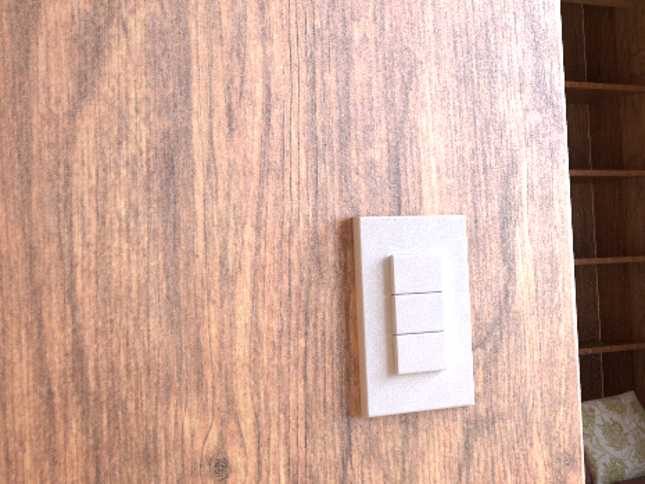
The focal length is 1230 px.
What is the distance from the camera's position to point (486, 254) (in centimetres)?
82

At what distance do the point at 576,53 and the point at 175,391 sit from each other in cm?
524

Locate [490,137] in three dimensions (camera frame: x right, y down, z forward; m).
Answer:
(0.11, -0.07, 0.83)

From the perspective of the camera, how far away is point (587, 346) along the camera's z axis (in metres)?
5.26

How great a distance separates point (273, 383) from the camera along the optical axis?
0.74m

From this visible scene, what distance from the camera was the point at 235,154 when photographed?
0.74 meters

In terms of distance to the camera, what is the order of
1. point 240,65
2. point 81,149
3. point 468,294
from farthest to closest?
point 468,294, point 240,65, point 81,149

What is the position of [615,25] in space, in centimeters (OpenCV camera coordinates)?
(134, -100, 553)

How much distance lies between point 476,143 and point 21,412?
338 millimetres

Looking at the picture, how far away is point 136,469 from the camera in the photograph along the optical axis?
2.31ft

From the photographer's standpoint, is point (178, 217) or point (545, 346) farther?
point (545, 346)

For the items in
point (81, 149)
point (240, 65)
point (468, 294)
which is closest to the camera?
point (81, 149)

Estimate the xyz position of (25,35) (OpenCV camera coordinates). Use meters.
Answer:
(-0.16, -0.11, 0.69)

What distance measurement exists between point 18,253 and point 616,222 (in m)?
5.11

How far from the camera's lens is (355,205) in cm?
78

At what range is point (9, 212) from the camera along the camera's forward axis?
26.7 inches

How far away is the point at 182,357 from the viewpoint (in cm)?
72

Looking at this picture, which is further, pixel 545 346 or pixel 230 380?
pixel 545 346

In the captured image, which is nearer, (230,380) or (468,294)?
(230,380)

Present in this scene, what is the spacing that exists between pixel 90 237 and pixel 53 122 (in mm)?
66

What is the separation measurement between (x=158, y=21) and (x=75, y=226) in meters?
0.13

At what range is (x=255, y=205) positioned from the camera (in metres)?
0.75

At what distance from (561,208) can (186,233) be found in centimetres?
28
